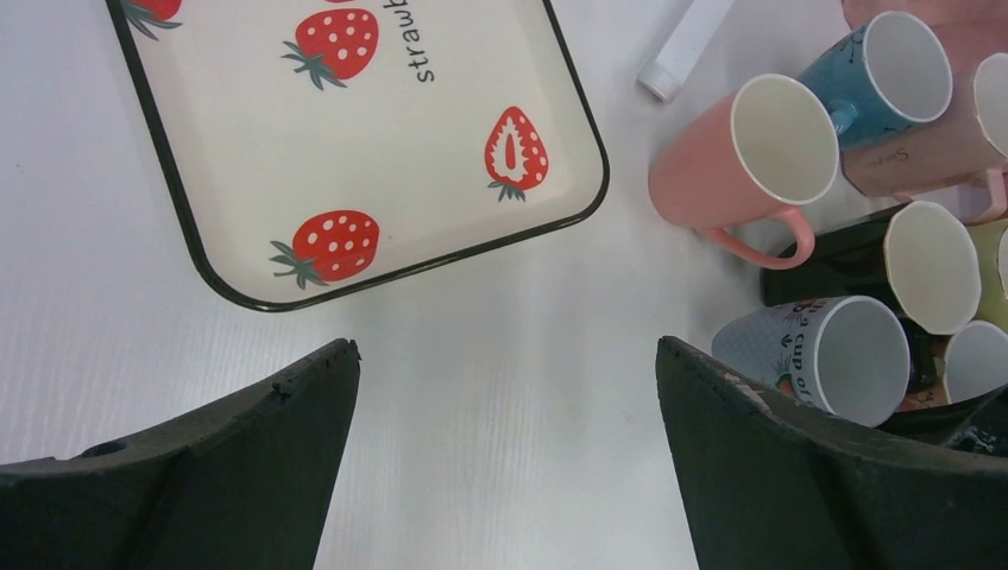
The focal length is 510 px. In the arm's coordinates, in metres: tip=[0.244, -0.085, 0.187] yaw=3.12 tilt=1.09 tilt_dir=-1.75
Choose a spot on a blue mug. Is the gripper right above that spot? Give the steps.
Blue mug: pixel (880, 76)
Spot straight below the gripper: (423, 369)
Error right in the image ≈ 0.303 m
Error up in the image ≈ 0.202 m
Image right, in the arm's axes = (cos(yaw), sin(yaw)) = (cos(3.12), sin(3.12)) = (-1.000, 0.022)
Image up, in the arm's axes = (-sin(yaw), cos(yaw)) = (-0.022, -1.000)
Move = error right · image right + error up · image up = 0.303 · (-1.000, 0.022) + 0.202 · (-0.022, -1.000) = (-0.307, -0.195) m
Target = tip + move = (0.244, -0.085) + (-0.307, -0.195) = (-0.063, -0.280) m
Distance to move = √((-0.307)² + (-0.195)²) = 0.364 m
Lined up (within 0.02 m)? 0.364 ≥ 0.02, so no
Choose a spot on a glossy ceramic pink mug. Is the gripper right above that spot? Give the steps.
Glossy ceramic pink mug: pixel (723, 163)
Spot straight below the gripper: (423, 369)
Error right in the image ≈ 0.159 m
Error up in the image ≈ 0.116 m
Image right, in the arm's axes = (cos(yaw), sin(yaw)) = (cos(3.12), sin(3.12)) = (-1.000, 0.022)
Image up, in the arm's axes = (-sin(yaw), cos(yaw)) = (-0.022, -1.000)
Move = error right · image right + error up · image up = 0.159 · (-1.000, 0.022) + 0.116 · (-0.022, -1.000) = (-0.162, -0.113) m
Target = tip + move = (0.244, -0.085) + (-0.162, -0.113) = (0.082, -0.198) m
Distance to move = √((-0.162)² + (-0.113)²) = 0.198 m
Lined up (within 0.02 m)? 0.198 ≥ 0.02, so no
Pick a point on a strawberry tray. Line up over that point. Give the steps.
Strawberry tray: pixel (372, 125)
Spot straight below the gripper: (423, 369)
Error right in the image ≈ -0.037 m
Error up in the image ≈ 0.152 m
Image right, in the arm's axes = (cos(yaw), sin(yaw)) = (cos(3.12), sin(3.12)) = (-1.000, 0.022)
Image up, in the arm's axes = (-sin(yaw), cos(yaw)) = (-0.022, -1.000)
Move = error right · image right + error up · image up = -0.037 · (-1.000, 0.022) + 0.152 · (-0.022, -1.000) = (0.034, -0.153) m
Target = tip + move = (0.244, -0.085) + (0.034, -0.153) = (0.278, -0.238) m
Distance to move = √(0.034² + (-0.153)²) = 0.157 m
Lined up already (within 0.02 m)? 0.157 ≥ 0.02, so no
